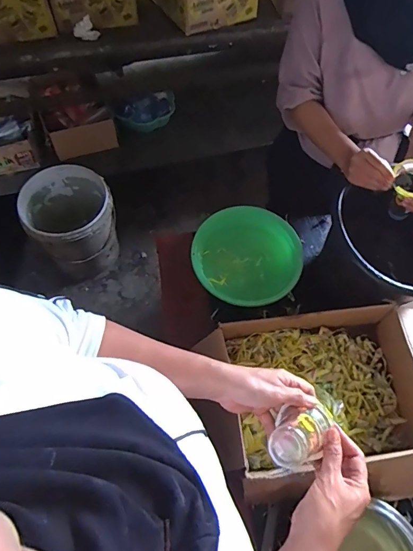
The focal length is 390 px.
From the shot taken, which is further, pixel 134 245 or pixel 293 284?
pixel 134 245

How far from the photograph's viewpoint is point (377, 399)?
0.77 meters

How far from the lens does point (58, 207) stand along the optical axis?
1.48 metres

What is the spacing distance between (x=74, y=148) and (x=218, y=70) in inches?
23.68

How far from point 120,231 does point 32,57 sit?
0.79m

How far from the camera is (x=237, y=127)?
1.56m

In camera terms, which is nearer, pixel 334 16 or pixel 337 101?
pixel 334 16

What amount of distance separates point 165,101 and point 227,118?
0.821 ft

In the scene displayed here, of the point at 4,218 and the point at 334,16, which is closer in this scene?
the point at 334,16

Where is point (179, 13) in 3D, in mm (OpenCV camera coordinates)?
(-78, -749, 1086)

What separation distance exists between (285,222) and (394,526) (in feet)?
1.90

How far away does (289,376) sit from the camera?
20.15 inches

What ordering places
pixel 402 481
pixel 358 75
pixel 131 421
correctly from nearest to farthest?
1. pixel 131 421
2. pixel 402 481
3. pixel 358 75

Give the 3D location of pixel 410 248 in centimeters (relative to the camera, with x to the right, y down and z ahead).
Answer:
(47.8, -6.3, 91.2)

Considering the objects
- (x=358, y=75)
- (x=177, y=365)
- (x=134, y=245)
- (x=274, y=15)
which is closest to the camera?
(x=177, y=365)

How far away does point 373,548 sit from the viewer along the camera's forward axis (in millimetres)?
652

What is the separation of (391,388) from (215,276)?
41.8cm

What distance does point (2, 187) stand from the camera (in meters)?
1.40

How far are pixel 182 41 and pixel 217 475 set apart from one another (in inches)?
45.07

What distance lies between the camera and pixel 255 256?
2.897ft

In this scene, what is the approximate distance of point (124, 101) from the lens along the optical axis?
4.594 ft

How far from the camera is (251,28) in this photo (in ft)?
3.78

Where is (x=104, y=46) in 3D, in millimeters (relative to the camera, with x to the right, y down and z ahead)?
(-292, -657, 1100)
